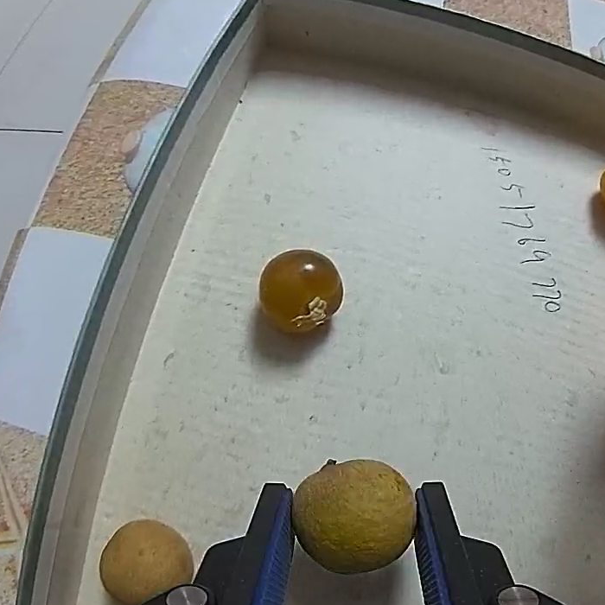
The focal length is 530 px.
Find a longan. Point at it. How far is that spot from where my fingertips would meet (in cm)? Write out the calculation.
Where the fingertips would meet: at (353, 499), depth: about 13.1 cm
Longan: at (354, 517), depth: about 10.6 cm
Ahead = object depth - fingertip depth = 10.6 - 13.1 = -2.5 cm
Right of the fingertips: about 0.0 cm
Down from the fingertips: about -0.3 cm
Straight-line distance = sqrt(ahead^2 + right^2 + down^2) = sqrt((-2.5)^2 + 0.0^2 + (-0.3)^2) = 2.5 cm
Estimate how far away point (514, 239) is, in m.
0.169
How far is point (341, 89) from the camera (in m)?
0.179
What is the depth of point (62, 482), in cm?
11.9
